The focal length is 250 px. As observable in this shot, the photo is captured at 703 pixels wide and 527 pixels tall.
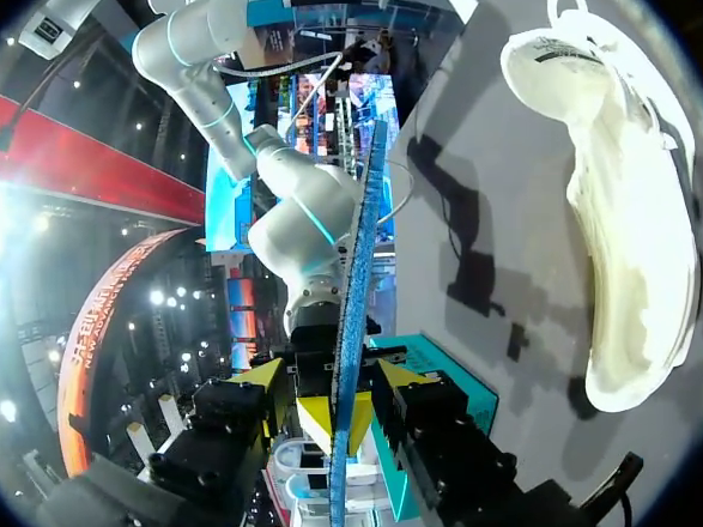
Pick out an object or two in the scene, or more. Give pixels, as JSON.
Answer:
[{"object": "insole", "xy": [361, 259]}]

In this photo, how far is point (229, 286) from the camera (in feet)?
19.245

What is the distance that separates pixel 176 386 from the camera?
4272 millimetres

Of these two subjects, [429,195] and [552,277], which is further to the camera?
[429,195]

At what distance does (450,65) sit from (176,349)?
6.296m

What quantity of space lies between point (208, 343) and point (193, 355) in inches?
25.62

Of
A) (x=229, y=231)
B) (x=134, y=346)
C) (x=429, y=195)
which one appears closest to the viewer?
(x=429, y=195)

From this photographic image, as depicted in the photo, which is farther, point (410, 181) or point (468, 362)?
point (410, 181)

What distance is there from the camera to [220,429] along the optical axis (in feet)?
0.188

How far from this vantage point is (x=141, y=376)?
3347 millimetres

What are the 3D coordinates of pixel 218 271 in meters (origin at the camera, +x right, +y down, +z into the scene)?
(-3.395, 0.184, 5.866)

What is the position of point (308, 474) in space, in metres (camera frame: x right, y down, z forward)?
(-0.907, 4.702, 4.129)

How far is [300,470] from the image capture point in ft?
13.574

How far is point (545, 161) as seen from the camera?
209mm

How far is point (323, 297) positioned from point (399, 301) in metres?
0.643

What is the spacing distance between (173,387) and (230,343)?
2.126 metres

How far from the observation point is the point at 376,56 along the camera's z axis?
8.703ft

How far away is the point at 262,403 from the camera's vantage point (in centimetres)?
7.3
